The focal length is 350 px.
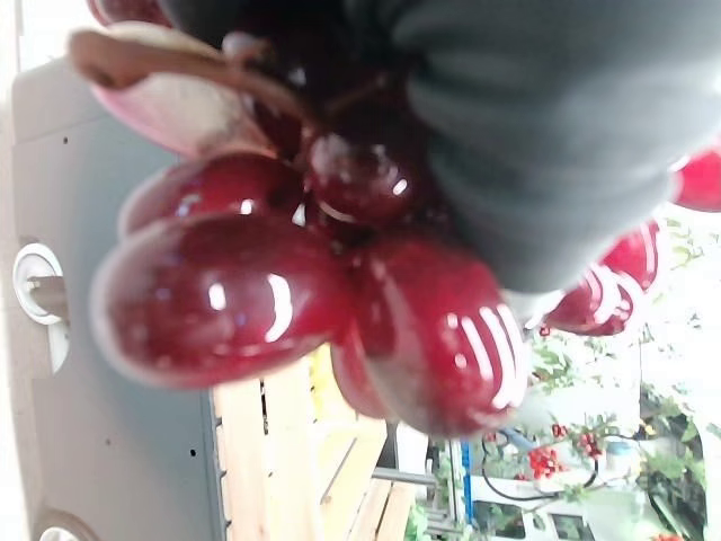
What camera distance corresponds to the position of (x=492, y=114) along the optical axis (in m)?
0.048

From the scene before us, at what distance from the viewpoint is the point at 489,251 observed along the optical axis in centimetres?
6.5

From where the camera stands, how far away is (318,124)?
2.56 inches

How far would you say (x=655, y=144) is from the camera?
46 mm

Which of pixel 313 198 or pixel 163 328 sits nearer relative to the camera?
pixel 163 328

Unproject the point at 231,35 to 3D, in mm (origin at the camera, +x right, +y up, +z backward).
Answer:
(-24, 45, -62)

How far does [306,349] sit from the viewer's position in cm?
6.5

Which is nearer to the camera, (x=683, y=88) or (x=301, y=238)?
(x=683, y=88)

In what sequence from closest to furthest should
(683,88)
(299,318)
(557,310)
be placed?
1. (683,88)
2. (299,318)
3. (557,310)

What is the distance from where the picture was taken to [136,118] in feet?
0.239

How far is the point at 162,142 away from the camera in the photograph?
80 mm

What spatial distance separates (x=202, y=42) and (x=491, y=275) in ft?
0.222

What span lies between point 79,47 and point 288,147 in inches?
1.53

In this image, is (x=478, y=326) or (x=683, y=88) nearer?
(x=683, y=88)

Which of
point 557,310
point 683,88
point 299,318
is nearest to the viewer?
point 683,88

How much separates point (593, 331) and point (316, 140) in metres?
0.096

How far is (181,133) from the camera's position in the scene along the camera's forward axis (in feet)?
0.246

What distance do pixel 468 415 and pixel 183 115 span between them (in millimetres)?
81

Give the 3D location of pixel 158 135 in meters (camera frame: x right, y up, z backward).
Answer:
(-0.045, 0.033, -0.076)

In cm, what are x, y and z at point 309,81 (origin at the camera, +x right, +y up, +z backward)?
(-1.0, 3.7, -6.2)

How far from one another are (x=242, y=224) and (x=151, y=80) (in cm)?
3.6

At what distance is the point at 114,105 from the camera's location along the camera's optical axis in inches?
2.78
